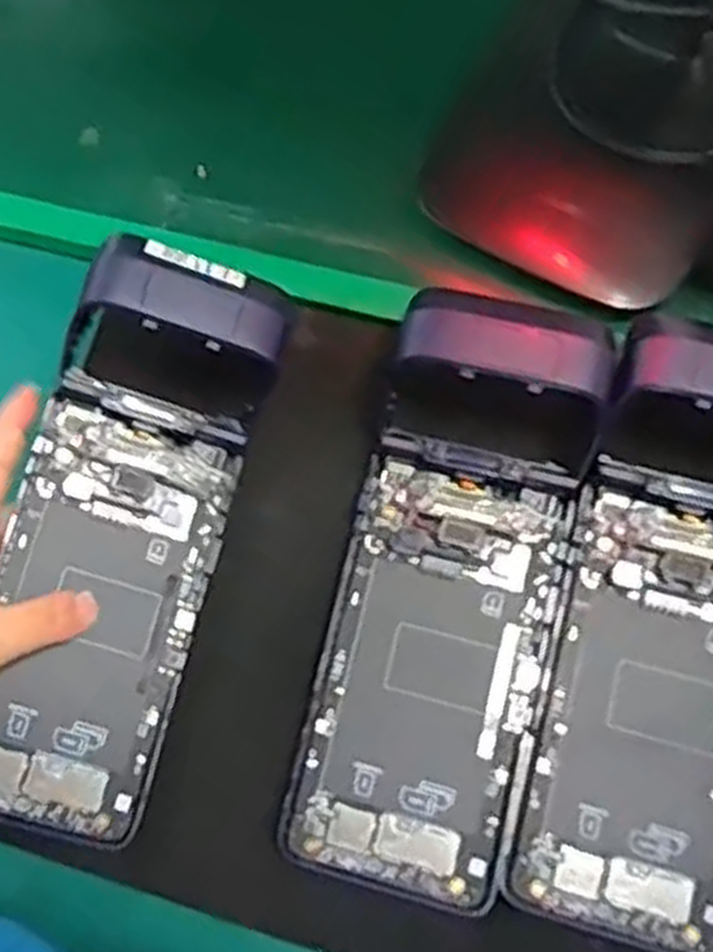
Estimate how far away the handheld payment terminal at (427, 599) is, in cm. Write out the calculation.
Edge pixels: (522, 303), (380, 888)
Real size ≈ 22.1 cm
Size in the image = sqrt((522 - 380)^2 + (888 - 303)^2) = 602 px
Focal length ≈ 1000 px
Depth = focal length * real size / size in the image = 1000 * 22.1 / 602 = 36.7 cm
